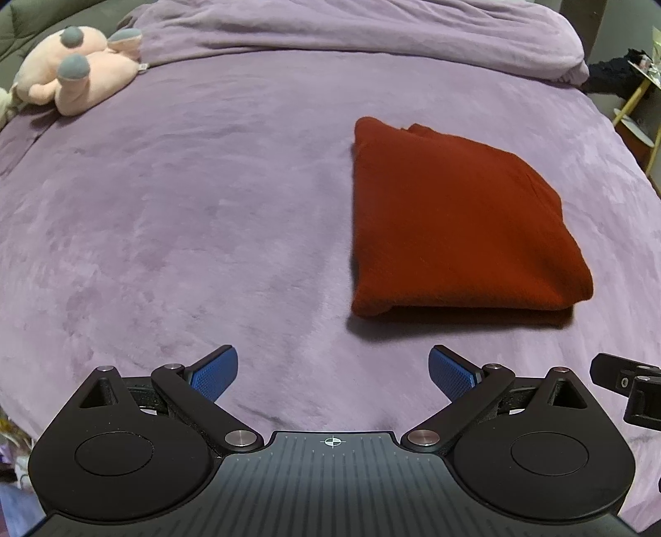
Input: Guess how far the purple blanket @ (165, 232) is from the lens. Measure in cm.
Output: 30.2
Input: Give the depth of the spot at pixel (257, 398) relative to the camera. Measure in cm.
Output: 21.4
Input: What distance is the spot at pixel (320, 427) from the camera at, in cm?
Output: 20.2
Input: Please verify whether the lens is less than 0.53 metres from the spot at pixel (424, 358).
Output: Yes.
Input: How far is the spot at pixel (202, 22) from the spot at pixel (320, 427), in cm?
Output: 98.4
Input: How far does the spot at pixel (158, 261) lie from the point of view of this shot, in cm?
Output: 28.0
